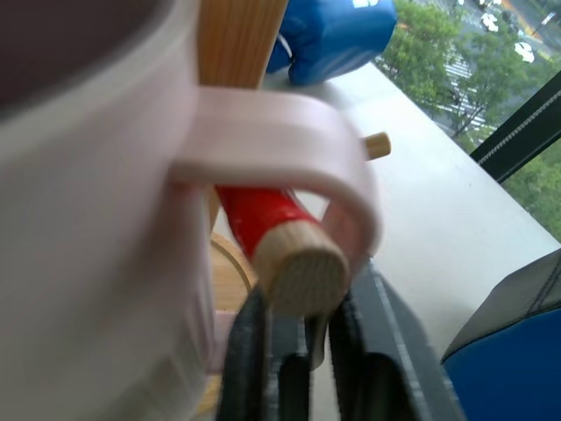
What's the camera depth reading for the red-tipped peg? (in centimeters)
5.3 cm
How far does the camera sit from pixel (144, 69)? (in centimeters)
6.4 cm
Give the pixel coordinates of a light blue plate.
There isn't a light blue plate in this view.
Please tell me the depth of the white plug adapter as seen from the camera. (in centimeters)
The camera can't see the white plug adapter from here.
